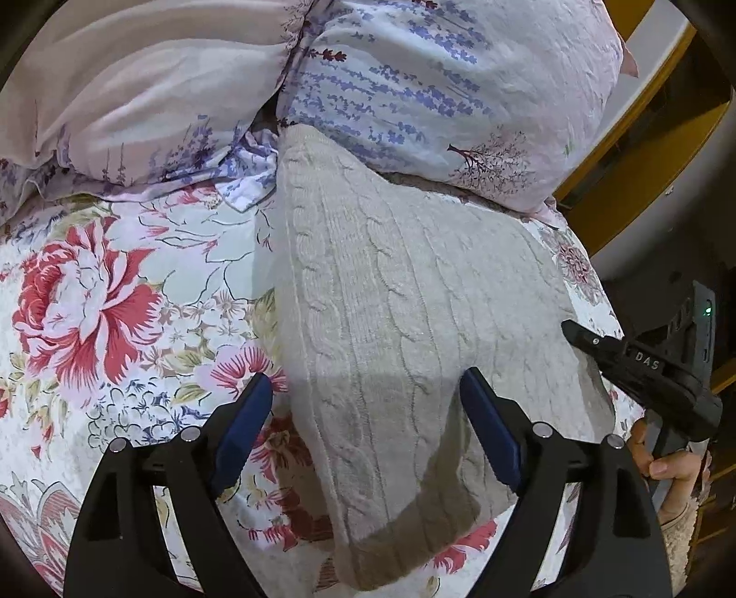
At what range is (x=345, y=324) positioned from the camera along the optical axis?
11.1 centimetres

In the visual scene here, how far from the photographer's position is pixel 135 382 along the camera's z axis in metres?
0.10

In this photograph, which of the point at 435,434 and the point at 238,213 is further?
the point at 238,213

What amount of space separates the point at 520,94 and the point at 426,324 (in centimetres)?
24.6

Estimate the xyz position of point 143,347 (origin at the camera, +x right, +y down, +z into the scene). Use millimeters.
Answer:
(-110, 23, 107)

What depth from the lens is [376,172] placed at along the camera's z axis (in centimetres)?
25.1

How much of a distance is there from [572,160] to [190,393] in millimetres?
456

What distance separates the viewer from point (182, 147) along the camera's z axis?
5.42 inches

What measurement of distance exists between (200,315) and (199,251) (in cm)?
4.1

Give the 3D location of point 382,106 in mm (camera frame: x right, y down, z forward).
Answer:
(13, -155, 189)

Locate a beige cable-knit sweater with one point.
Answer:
[391,322]

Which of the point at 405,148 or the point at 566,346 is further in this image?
the point at 405,148

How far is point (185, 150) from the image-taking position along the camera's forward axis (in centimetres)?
14.1

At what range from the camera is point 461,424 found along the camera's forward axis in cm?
11.1

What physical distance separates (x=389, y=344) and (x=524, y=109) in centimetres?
26.9

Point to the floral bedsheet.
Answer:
(115, 299)

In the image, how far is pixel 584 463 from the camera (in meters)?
0.05

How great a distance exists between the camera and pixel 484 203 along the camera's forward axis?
1.076 ft
